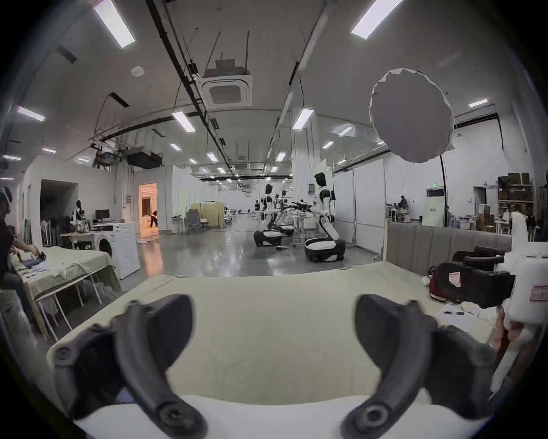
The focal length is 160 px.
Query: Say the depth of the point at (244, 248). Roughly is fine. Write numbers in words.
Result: Four hundred one centimetres
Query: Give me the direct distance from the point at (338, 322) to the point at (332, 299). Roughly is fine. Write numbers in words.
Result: Twenty centimetres
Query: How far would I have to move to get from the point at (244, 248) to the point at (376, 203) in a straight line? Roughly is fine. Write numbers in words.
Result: Three hundred fifteen centimetres
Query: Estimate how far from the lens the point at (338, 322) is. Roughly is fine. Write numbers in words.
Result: Fifty-seven centimetres
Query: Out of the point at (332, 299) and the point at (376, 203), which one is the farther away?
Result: The point at (376, 203)
